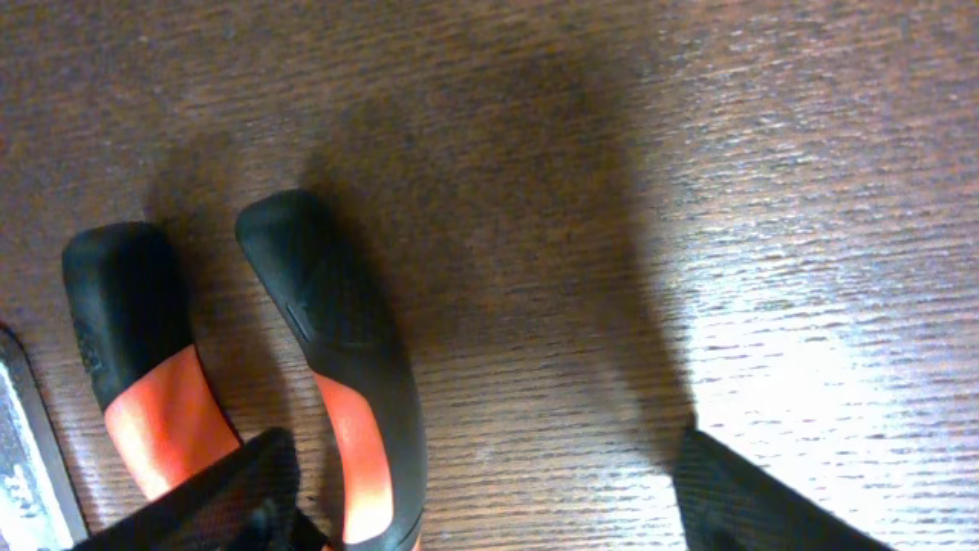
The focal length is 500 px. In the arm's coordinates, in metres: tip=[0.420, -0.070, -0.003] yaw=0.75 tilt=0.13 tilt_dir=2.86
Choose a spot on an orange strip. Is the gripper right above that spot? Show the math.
Orange strip: pixel (172, 435)
Spot straight below the gripper: (486, 435)
Error right in the picture: about -0.053 m
Error up in the picture: about 0.009 m
Picture right, in the arm's axes = (cos(yaw), sin(yaw)) = (cos(0.75), sin(0.75)) = (0.732, 0.682)
Picture up, in the arm's axes = (-sin(yaw), cos(yaw)) = (-0.682, 0.732)
Move = error right * picture right + error up * picture up = -0.053 * (0.732, 0.682) + 0.009 * (-0.682, 0.732) = (-0.045, -0.030) m
New position = tip + move = (0.420, -0.070) + (-0.045, -0.030) = (0.375, -0.100) m
Distance to move = sqrt((-0.045)^2 + (-0.030)^2) = 0.054 m
Lined up (within 0.02 m)? 0.054 >= 0.02, so no
